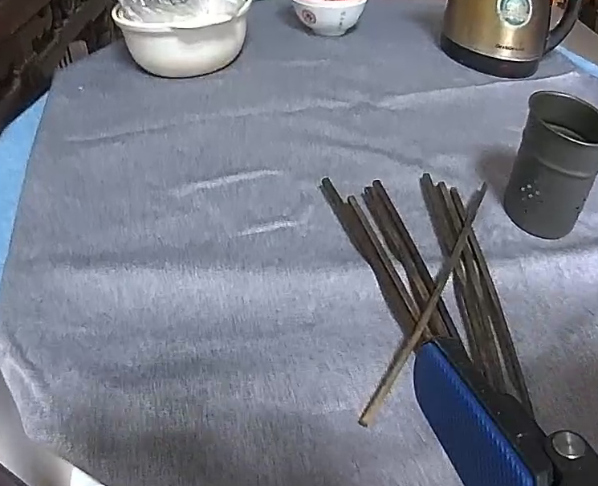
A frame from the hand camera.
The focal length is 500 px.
depth to pixel (136, 387):
28.5 cm.
pixel (171, 325) z-depth:
32.5 cm.
pixel (75, 365) observed depth:
29.1 cm.
